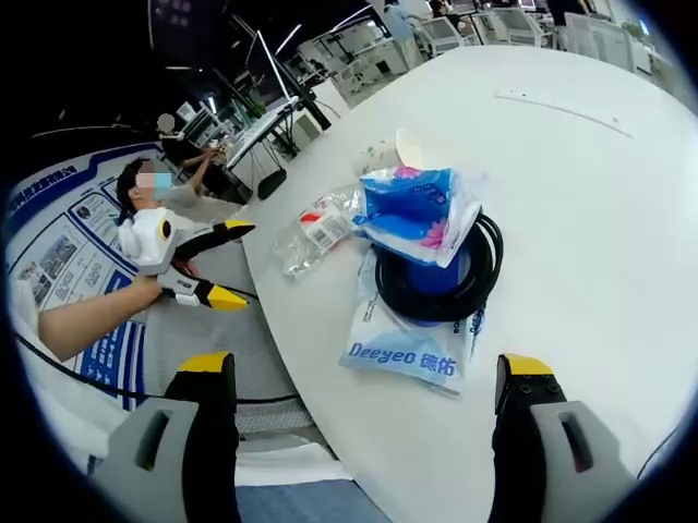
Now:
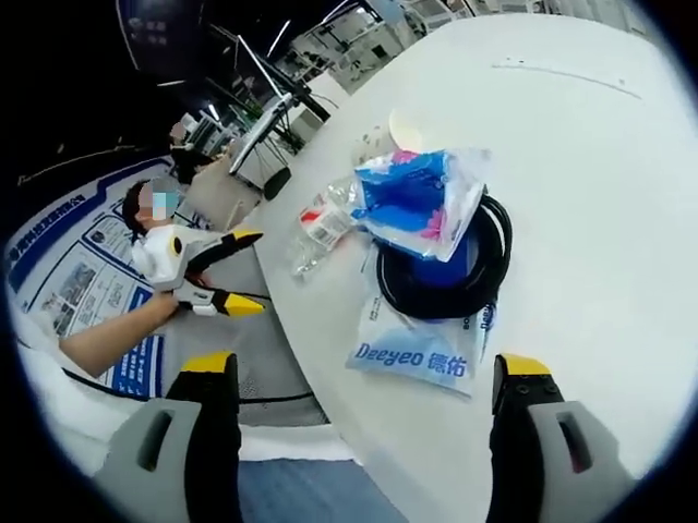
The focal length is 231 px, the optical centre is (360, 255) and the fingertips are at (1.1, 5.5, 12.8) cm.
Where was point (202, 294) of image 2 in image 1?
[186, 283]
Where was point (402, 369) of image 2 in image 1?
[396, 367]
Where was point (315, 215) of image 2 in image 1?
[316, 217]
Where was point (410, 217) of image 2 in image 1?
[410, 227]
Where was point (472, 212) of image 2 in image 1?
[469, 226]
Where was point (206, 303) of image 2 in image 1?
[189, 293]
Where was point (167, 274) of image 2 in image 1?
[153, 257]
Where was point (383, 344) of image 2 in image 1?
[376, 344]
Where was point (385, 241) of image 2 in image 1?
[385, 246]
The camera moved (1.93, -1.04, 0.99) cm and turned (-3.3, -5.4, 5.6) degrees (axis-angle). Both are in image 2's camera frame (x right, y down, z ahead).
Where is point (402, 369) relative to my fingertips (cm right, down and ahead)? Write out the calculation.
Match in image 1: (396, 367)
Lens distortion: small
With the camera's turn undone = (396, 367) rotated by (3.3, 5.4, -5.6) degrees = (428, 348)
Shift in x = 428 − 402 = 26 px
Pixels from centre = 428 − 360 = 68 px
Depth = (focal length × move right − pixels from centre × move ahead) ÷ shift = (231 × 1.93 − 68 × 0.99) ÷ 26 = (445.83 − 67.32) ÷ 26 = 378.51 ÷ 26 = 14.6 cm
Right of the camera ≈ 3.0 cm
Down from the camera ≈ 8.1 cm
From the fingertips = (right, down, depth) − fingertips = (3.0, 8.1, 14.6) − (1.1, 5.5, 12.8) = (1.9, 2.6, 1.8) cm
If I closed now, would that point be between the fingertips? no
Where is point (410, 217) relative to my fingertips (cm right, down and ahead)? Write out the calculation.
Match in image 1: (410, 227)
Lens distortion: small
With the camera's turn undone = (410, 227) rotated by (3.3, 5.4, -5.6) degrees = (430, 207)
Shift in x = 430 − 410 = 20 px
Pixels from centre = 430 − 360 = 70 px
Depth = (focal length × move right − pixels from centre × move ahead) ÷ shift = (231 × 1.93 − 70 × 0.99) ÷ 20 = (445.83 − 69.3) ÷ 20 = 376.53 ÷ 20 = 18.8 cm
Right of the camera = (x − centre x) × depth ÷ focal length = (410 − 360) × 18.8 ÷ 231 = 4.1 cm
Down from the camera = (y − centre y) × depth ÷ focal length = (217 − 255) × 18.8 ÷ 231 = -3.1 cm
From the fingertips = (right, down, depth) − fingertips = (4.1, -3.1, 18.8) − (1.1, 5.5, 12.8) = (3.0, -8.6, 6.0) cm
If I closed now, would that point be between the fingertips? no
